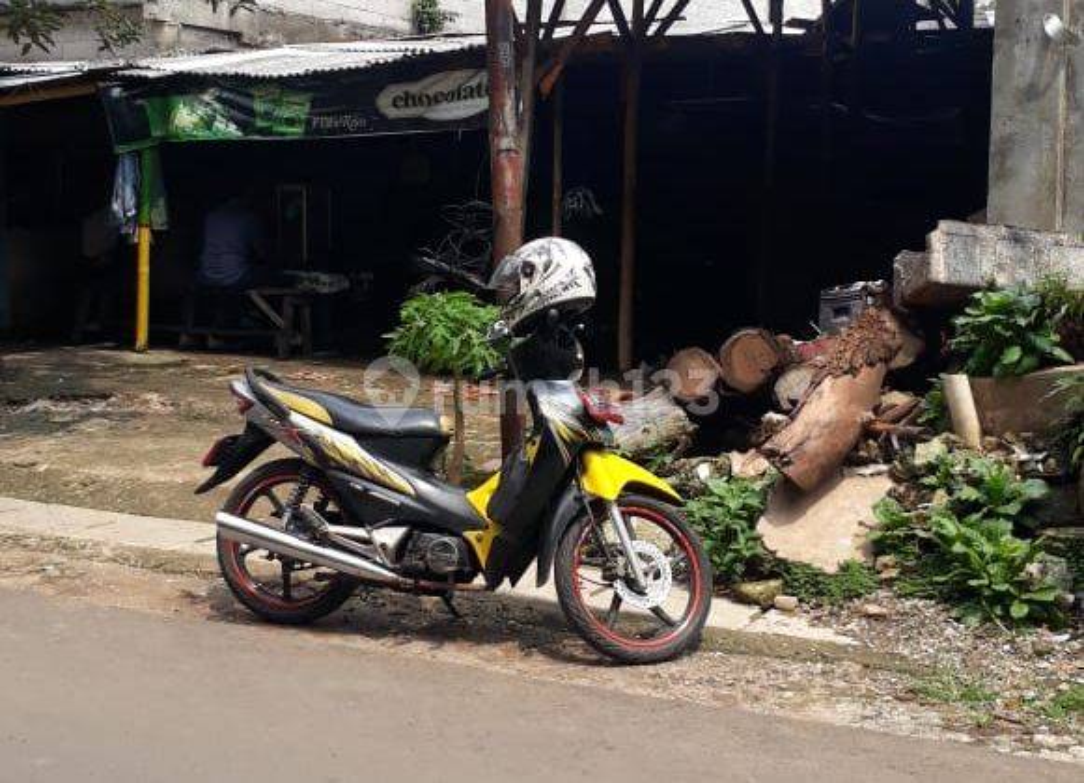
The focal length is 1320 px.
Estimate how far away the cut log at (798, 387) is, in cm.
806.2
